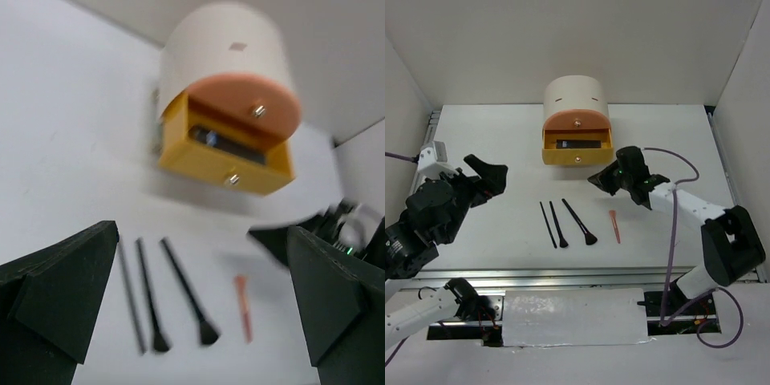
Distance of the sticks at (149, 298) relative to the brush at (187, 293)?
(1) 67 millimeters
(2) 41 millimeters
1
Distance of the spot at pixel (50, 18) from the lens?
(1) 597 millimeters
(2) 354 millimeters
1
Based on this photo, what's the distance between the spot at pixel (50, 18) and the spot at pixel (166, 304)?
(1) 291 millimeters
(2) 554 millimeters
2
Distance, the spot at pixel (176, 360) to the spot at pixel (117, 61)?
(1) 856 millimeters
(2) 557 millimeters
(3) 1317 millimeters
2
